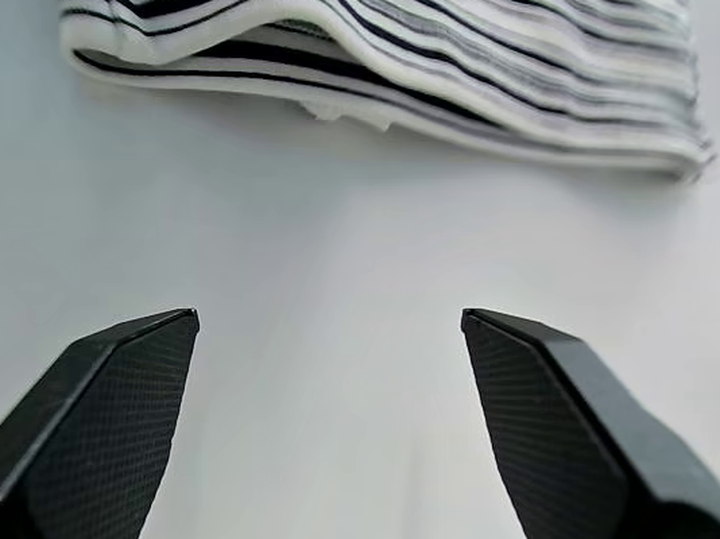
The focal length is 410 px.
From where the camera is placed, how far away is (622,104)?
21.6cm

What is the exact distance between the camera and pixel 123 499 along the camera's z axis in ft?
0.210

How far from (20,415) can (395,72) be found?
0.147 metres

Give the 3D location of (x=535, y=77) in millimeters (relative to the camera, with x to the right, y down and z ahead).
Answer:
(78, -86, 195)

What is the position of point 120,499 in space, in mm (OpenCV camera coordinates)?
(-40, 38, 64)

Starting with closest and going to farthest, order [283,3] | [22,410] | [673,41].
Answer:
[22,410]
[283,3]
[673,41]

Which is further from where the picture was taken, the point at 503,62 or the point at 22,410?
the point at 503,62

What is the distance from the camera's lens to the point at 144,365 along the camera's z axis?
0.073 metres

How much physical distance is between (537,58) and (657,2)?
91 millimetres

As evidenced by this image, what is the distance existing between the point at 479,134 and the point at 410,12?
0.054 m

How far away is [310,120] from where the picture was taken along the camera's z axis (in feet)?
0.514

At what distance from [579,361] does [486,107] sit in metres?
0.139

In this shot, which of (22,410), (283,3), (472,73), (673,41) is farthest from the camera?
(673,41)

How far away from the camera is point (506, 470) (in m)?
0.079

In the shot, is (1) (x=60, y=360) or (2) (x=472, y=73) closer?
(1) (x=60, y=360)

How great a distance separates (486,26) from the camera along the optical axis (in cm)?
18.2

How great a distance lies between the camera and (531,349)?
6.8 cm

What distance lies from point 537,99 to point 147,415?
19.8 centimetres

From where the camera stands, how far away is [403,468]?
0.424ft

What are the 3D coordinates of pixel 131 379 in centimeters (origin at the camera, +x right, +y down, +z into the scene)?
(-4.0, 1.9, 6.8)

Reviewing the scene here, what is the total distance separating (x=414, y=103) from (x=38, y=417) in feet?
0.510

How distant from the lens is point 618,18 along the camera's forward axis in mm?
218

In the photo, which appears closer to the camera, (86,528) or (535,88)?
(86,528)
